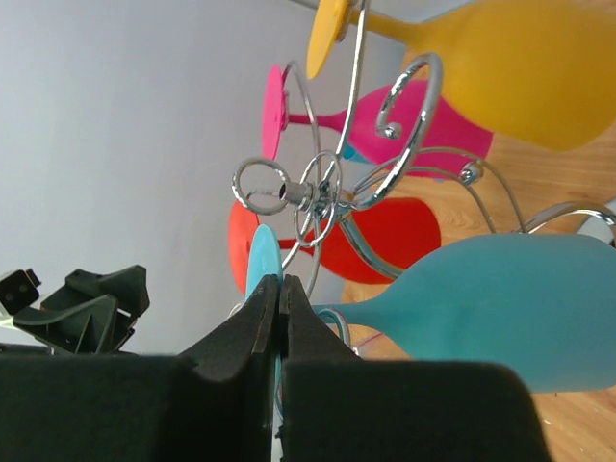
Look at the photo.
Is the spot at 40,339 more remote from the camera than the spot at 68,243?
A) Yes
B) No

B

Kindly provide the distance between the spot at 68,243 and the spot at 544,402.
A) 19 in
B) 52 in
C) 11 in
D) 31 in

D

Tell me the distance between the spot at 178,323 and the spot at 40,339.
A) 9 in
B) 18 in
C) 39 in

B

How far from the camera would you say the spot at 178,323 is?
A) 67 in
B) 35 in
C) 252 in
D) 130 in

B

